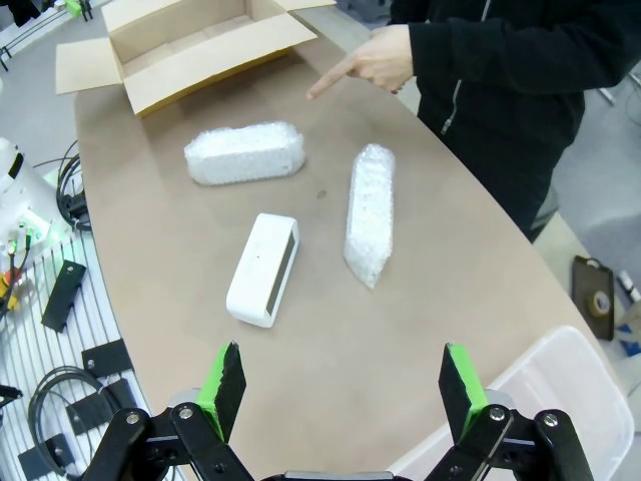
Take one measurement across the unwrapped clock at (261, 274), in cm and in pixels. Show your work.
Real span ≈ 13.8 cm
Edge pixels: (246, 322), (281, 216)
Span in the image = √((281 − 246)² + (322 − 216)²) = 112 px
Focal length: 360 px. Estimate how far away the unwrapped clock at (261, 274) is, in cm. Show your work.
Depth = focal length × real span ÷ span in the image = 360 × 13.8 ÷ 112 = 44.4 cm
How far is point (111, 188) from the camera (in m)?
0.562
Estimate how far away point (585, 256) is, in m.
1.540
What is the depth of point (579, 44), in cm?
33.5
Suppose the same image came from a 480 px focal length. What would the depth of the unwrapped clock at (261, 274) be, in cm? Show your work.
Depth = focal length × real span ÷ span in the image = 480 × 13.8 ÷ 112 = 59.1 cm
